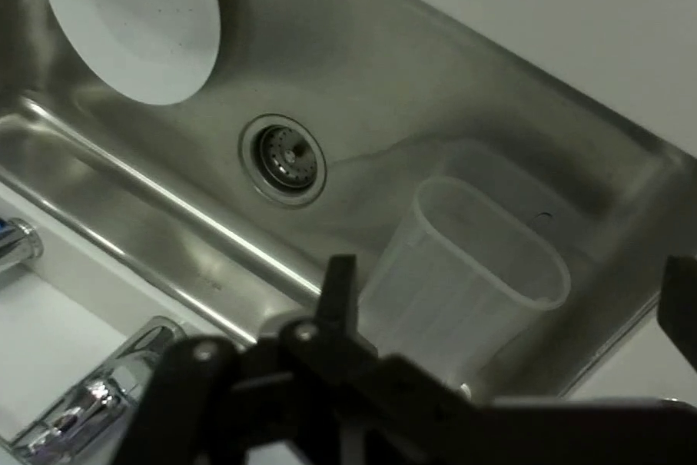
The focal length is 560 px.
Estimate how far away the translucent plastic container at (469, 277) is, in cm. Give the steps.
Physical span: about 15.7 cm
Edge pixels: (387, 248), (529, 324)
Span in the image = sqrt((529 - 387)^2 + (324 - 248)^2) = 161 px
Distance = focal length * physical span / span in the image = 560 * 15.7 / 161 = 54.6 cm
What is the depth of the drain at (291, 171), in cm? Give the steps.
Physical span: about 11.2 cm
Edge pixels: (256, 118), (310, 201)
Span in the image = sqrt((310 - 256)^2 + (201 - 118)^2) = 99 px
Distance = focal length * physical span / span in the image = 560 * 11.2 / 99 = 63.4 cm
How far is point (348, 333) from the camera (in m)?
0.128
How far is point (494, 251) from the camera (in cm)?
57.8
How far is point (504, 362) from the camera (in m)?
0.616
